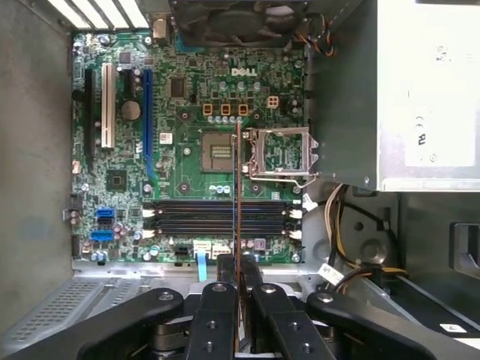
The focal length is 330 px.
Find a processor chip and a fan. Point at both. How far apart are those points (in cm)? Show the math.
Processor chip: at (217, 151), depth ≈ 34.7 cm
Fan: at (245, 7), depth ≈ 21.9 cm
Offset in the image plane ≈ 9.4 cm
Depth offset = 34.7 − 21.9 = 12.8 cm
Straight-line distance = √(offset in the image plane² + depth offset²) = √(9.4² + 12.8²) = 15.9 cm
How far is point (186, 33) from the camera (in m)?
0.27
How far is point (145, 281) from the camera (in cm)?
35.2
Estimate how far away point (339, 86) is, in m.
0.27
